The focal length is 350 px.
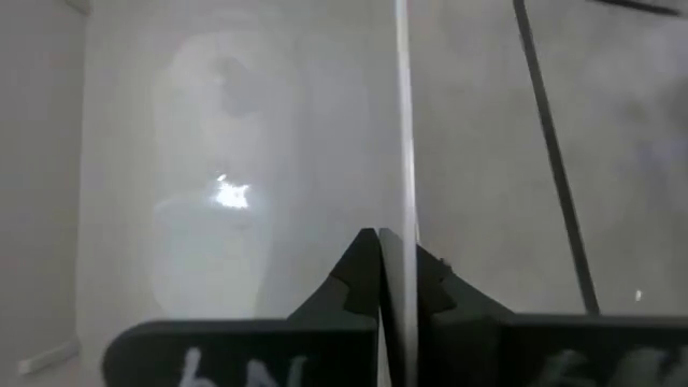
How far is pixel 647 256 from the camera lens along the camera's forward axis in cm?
149.2

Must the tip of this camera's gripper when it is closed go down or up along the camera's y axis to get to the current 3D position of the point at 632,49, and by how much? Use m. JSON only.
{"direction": "up", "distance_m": 0.807}

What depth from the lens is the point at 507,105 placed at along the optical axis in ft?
4.69

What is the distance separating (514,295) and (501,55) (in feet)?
3.29

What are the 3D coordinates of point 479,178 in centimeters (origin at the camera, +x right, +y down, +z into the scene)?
(51.3, -5.3, 128.9)

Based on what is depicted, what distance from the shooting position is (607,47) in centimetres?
180.7

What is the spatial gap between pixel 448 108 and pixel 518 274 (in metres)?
0.67

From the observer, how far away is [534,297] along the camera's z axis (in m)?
1.23

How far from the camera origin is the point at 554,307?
1.24 meters

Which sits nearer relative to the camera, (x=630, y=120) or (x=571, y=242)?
(x=571, y=242)

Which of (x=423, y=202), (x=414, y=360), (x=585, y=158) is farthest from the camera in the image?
(x=585, y=158)

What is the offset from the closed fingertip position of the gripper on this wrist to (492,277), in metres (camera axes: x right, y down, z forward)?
(0.514, 0.277, 1.092)

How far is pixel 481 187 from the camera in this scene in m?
1.28

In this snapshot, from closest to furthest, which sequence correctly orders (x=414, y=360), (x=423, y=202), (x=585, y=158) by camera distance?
(x=414, y=360)
(x=423, y=202)
(x=585, y=158)

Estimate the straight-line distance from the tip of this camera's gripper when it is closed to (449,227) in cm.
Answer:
115.7

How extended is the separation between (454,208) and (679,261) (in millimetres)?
1200

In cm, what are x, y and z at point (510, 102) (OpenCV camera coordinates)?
(69.9, -37.6, 143.5)

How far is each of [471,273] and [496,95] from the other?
0.75 metres

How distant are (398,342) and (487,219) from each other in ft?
4.22

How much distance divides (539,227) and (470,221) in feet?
1.01

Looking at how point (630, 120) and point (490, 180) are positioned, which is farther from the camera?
point (630, 120)

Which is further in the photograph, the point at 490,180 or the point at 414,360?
the point at 490,180

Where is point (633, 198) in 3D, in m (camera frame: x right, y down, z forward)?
(1.338, 0.024, 1.573)

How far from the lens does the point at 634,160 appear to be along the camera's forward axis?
1654 mm

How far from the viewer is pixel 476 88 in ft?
4.59

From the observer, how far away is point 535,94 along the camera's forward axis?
59.13 inches

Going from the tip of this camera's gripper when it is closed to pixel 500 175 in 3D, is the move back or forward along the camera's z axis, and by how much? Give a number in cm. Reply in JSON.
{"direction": "forward", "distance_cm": 121.2}
